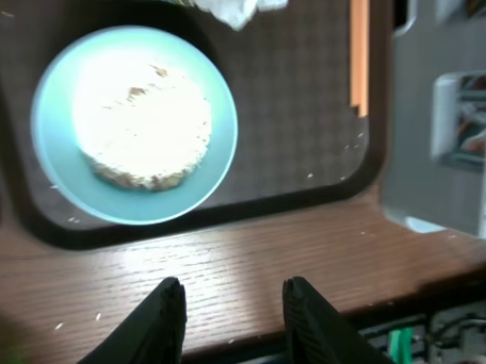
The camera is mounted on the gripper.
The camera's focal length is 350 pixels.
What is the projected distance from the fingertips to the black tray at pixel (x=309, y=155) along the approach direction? 19.7cm
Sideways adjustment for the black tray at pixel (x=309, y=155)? right: 6.6cm
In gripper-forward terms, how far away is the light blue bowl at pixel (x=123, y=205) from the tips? 12.9cm
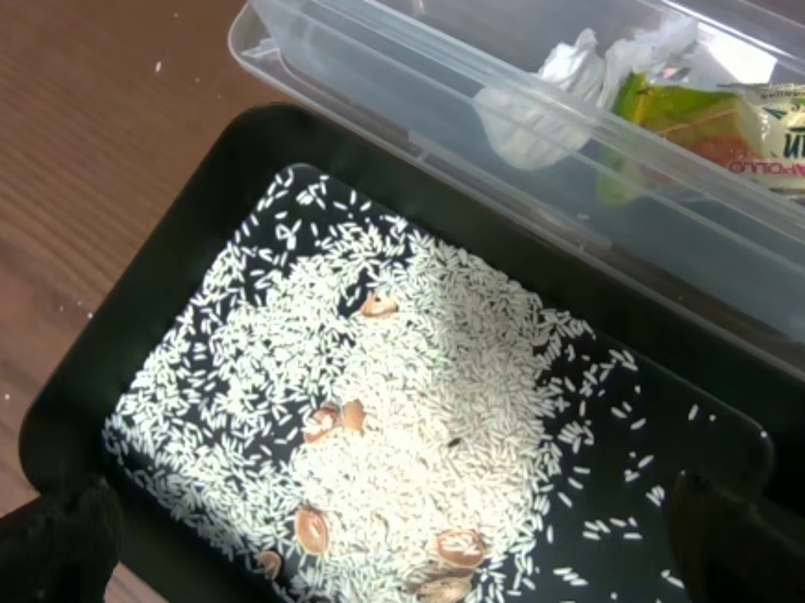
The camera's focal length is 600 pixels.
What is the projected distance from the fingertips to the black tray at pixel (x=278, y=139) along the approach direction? 20.6cm
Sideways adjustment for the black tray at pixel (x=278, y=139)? left: 5.0cm
